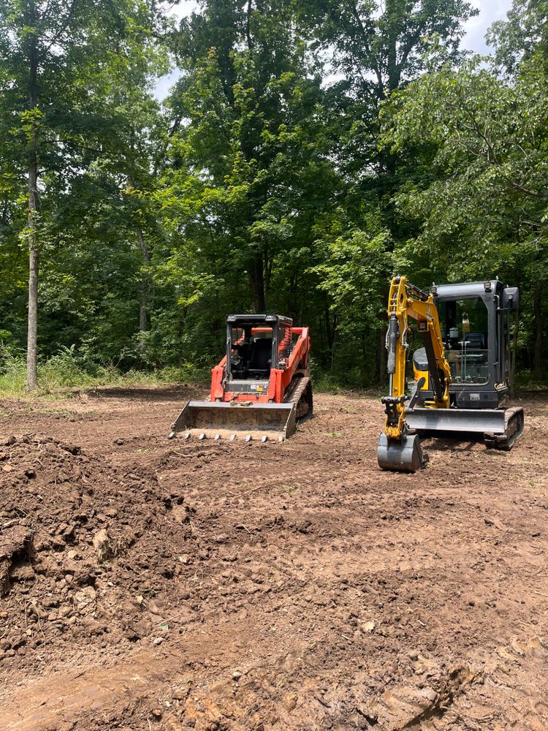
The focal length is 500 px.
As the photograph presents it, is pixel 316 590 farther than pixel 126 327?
No

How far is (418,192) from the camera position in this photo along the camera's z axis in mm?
14898

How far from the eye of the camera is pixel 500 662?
2809 millimetres

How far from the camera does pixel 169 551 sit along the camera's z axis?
12.9ft

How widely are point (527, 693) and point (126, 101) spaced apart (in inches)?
1007

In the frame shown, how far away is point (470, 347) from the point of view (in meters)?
8.84

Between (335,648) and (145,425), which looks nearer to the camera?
(335,648)

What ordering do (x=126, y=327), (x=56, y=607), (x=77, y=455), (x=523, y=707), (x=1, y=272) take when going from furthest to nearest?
1. (x=126, y=327)
2. (x=1, y=272)
3. (x=77, y=455)
4. (x=56, y=607)
5. (x=523, y=707)

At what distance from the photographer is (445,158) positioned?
1304 centimetres

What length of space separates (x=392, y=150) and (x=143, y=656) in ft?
45.3

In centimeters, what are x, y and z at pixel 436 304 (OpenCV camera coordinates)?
(293, -110, 897)

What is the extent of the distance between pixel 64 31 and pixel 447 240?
41.2 ft

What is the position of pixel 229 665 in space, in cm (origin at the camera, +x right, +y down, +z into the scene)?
(-24, 163, 271)

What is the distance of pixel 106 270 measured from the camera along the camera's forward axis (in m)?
16.2

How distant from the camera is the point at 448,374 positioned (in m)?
8.66

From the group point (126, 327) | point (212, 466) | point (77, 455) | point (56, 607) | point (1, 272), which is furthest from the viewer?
point (126, 327)

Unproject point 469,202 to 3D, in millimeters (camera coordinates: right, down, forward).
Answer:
(4732, -3936, 12039)

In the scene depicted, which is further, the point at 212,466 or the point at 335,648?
the point at 212,466

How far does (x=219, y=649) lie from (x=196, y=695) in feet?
1.35

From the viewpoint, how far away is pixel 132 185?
1650 cm

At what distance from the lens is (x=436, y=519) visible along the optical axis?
16.5 feet

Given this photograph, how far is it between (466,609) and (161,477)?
4072 mm

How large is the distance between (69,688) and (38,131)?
14955mm
